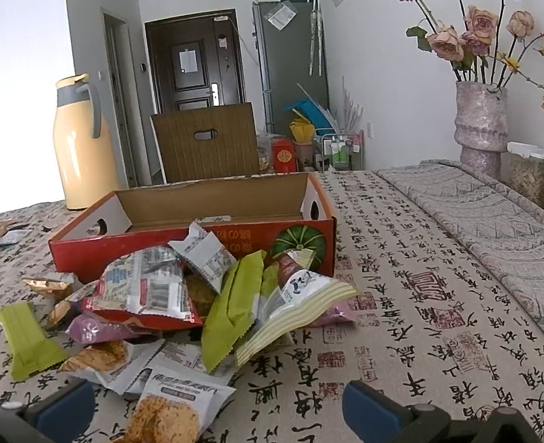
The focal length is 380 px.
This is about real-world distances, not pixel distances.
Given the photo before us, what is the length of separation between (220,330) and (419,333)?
0.176 metres

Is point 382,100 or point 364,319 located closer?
point 364,319

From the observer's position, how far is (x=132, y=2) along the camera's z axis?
13.527 feet

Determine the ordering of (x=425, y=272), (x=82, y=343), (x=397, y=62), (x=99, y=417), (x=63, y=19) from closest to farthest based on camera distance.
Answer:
(x=99, y=417)
(x=82, y=343)
(x=425, y=272)
(x=397, y=62)
(x=63, y=19)

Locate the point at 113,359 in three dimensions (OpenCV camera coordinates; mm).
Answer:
(-128, 110, 275)

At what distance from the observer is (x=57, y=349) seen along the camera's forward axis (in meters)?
0.293

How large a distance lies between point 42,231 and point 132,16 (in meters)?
4.484

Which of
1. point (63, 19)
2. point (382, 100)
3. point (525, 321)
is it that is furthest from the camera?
point (63, 19)

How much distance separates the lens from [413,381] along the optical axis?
0.257 meters

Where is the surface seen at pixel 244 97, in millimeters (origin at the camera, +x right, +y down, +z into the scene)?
(-329, -1665, 4910)

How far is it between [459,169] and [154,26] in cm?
487.3

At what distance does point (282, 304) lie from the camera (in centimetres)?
25.4

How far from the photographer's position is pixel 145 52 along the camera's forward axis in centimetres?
455.3

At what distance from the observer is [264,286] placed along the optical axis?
13.22 inches

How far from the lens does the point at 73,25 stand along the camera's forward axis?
2555 mm

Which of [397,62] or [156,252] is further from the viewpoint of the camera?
[397,62]

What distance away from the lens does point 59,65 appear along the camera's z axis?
2.551 metres

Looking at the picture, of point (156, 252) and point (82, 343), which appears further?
point (156, 252)

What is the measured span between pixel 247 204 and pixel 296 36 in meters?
2.923

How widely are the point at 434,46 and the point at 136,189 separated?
61.0cm

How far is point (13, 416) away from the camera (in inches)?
2.48

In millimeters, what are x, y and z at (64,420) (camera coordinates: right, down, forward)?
(-58, 55, 85)

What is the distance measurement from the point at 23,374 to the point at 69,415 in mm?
249
